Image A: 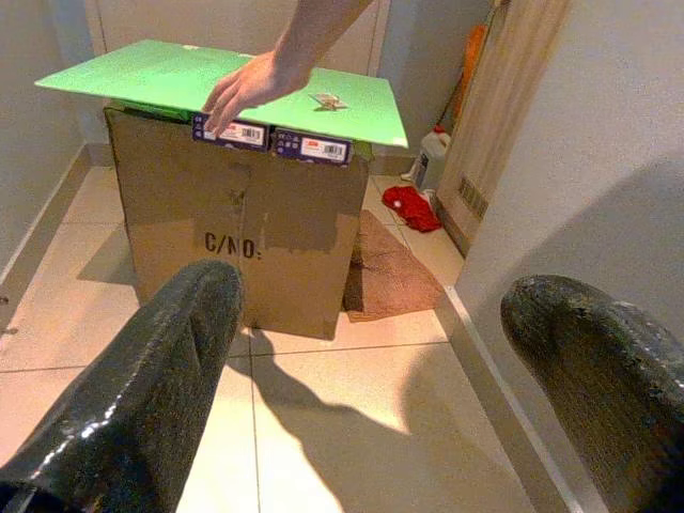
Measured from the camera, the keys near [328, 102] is 83 centimeters away.
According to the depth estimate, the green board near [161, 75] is 81 centimeters from the camera.
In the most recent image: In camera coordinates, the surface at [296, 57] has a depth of 44 centimeters.
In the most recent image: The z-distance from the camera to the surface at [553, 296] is 9 centimeters.
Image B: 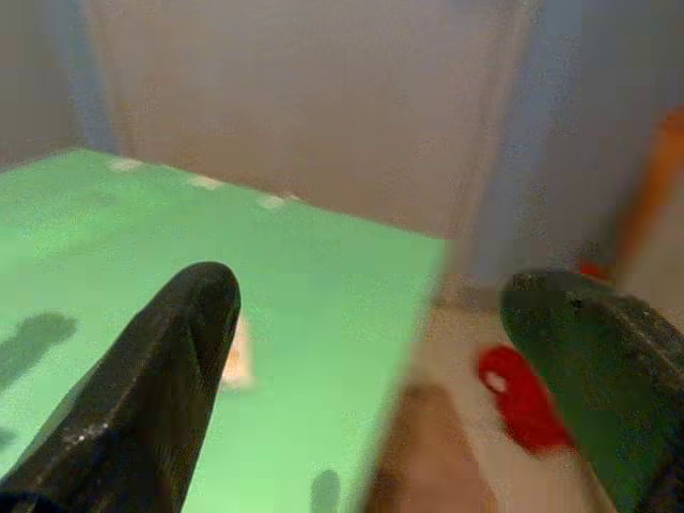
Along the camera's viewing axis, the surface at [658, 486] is 6 centimeters out.
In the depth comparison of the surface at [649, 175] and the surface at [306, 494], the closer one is the surface at [306, 494].
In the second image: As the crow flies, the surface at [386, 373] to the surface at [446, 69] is 73 centimeters.
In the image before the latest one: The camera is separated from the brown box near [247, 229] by 88 centimeters.
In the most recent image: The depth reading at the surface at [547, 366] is 9 centimeters.
